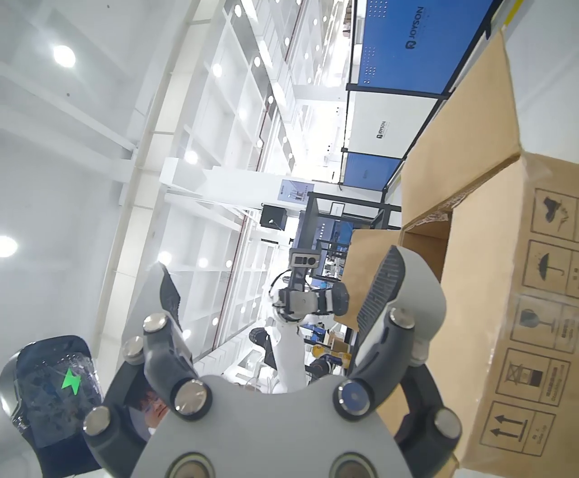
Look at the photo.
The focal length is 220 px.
camera to pixel (455, 405) longer than camera to pixel (409, 62)? True or false? Answer: False
pixel (463, 463) or pixel (424, 89) nearer to camera Answer: Looks like pixel (463, 463).
Who's closer to the camera, pixel (514, 259) or pixel (425, 67)? Answer: Pretty sure it's pixel (514, 259).
depth of pixel (397, 81)
Answer in feet. Answer: Roughly 7.6 feet from the viewpoint.
